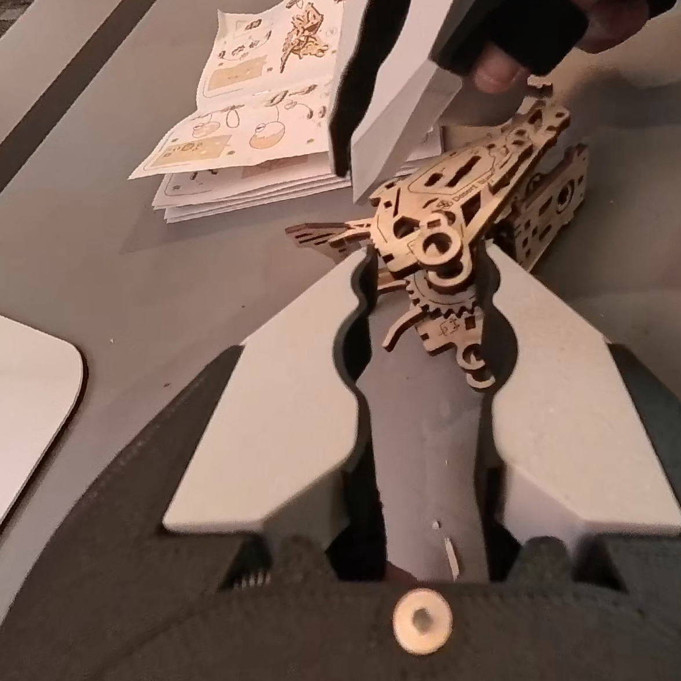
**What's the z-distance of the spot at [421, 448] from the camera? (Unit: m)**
~0.175 metres

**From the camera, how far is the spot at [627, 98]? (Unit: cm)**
~18.5 centimetres

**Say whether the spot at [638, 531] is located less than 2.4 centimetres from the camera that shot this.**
No

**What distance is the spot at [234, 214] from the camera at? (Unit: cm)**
~26.6 centimetres

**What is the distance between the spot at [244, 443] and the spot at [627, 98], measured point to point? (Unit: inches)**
~8.7 inches

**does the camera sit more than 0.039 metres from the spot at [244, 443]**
Yes

